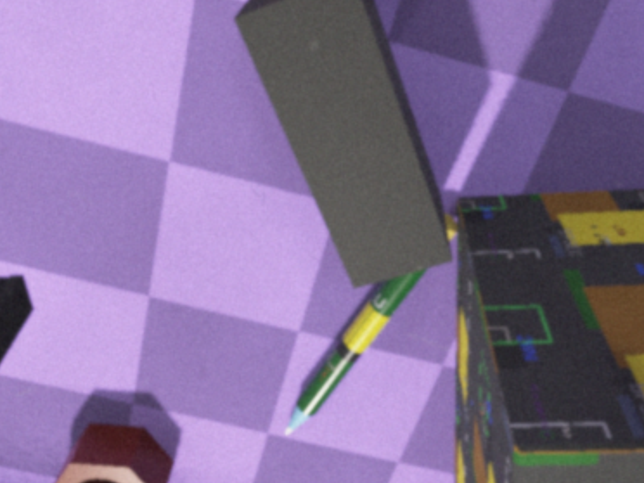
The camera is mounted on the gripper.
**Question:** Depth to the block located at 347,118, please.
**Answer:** Roughly 5.2 inches.

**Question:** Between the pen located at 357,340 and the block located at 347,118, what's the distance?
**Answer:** Around 3.2 inches.

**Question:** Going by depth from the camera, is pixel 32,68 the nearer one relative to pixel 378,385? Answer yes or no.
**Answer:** Yes.

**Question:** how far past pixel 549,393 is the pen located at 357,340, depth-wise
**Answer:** It's 3.1 inches deeper.

